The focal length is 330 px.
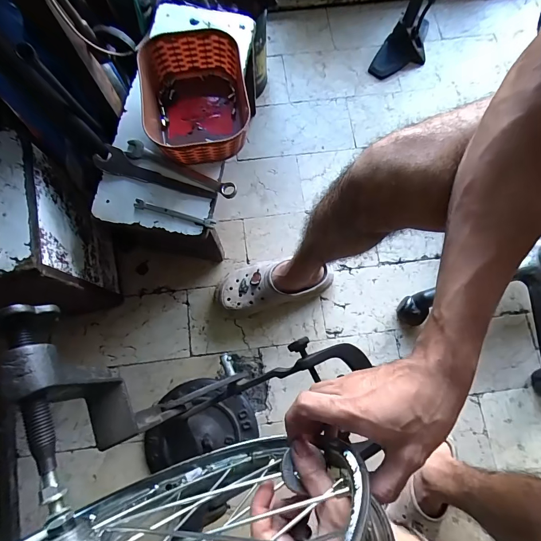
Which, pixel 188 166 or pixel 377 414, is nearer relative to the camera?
pixel 377 414

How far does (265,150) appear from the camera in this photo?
83.6 cm

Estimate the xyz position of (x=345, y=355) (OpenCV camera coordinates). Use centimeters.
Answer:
(9.6, 10.7, 42.5)

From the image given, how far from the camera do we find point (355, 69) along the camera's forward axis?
2.964ft

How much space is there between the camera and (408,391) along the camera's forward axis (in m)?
0.257

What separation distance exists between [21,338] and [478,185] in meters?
0.370

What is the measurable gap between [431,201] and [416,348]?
12.6 centimetres

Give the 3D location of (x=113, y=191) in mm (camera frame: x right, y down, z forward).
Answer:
(-257, -129, 546)

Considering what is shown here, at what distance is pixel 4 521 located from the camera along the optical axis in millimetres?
591

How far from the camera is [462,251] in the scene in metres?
0.254

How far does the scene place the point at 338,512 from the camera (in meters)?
0.251

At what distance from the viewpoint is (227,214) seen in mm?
797

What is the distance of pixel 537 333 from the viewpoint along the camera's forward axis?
71.8 cm

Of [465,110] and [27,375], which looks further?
[465,110]

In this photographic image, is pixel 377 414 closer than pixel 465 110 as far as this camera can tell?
Yes

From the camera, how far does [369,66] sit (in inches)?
34.85

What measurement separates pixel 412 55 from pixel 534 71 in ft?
2.753

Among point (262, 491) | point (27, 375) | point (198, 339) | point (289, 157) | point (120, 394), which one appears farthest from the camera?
point (289, 157)

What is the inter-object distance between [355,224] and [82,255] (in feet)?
1.615

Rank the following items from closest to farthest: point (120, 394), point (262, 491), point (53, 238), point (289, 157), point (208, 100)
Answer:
point (262, 491), point (120, 394), point (53, 238), point (208, 100), point (289, 157)

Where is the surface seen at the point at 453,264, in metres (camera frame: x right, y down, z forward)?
(0.143, -0.005, 0.262)

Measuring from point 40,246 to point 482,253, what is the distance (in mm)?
541

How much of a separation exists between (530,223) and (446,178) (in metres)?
0.071
